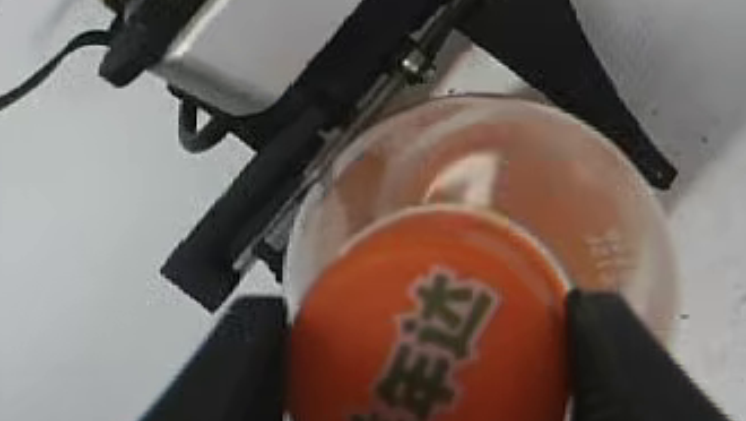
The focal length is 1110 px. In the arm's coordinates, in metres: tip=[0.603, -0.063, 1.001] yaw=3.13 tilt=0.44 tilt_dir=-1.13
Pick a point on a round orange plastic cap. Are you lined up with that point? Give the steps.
Round orange plastic cap: at (430, 370)
Spot straight below the gripper: (430, 388)
Error right in the image ≈ 0.004 m
Error up in the image ≈ 0.006 m
Image right, in the arm's axes = (cos(yaw), sin(yaw)) = (cos(3.13), sin(3.13)) = (-1.000, 0.012)
Image up, in the arm's axes = (-sin(yaw), cos(yaw)) = (-0.012, -1.000)
Move = error right × image right + error up × image up = 0.004 × (-1.000, 0.012) + 0.006 × (-0.012, -1.000) = (-0.004, -0.006) m
Target = tip + move = (0.603, -0.063) + (-0.004, -0.006) = (0.599, -0.069) m
Distance to move = √((-0.004)² + (-0.006)²) = 0.007 m
Lined up (within 0.02 m)? 0.007 < 0.02, so yes
